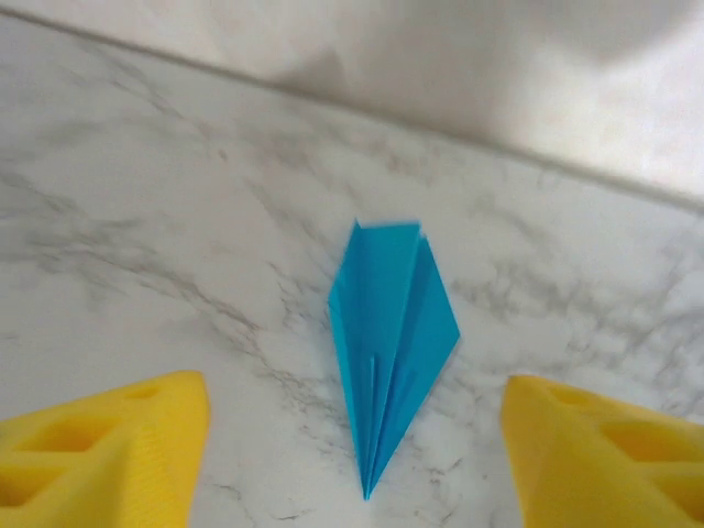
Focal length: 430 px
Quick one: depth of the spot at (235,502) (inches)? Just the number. 10.8
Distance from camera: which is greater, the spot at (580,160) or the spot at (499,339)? spot at (580,160)
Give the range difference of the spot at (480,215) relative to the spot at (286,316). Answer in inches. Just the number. 3.3
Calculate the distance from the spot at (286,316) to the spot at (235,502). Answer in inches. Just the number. 5.1
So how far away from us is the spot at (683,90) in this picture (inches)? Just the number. 14.7
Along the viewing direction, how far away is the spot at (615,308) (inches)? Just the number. 16.0
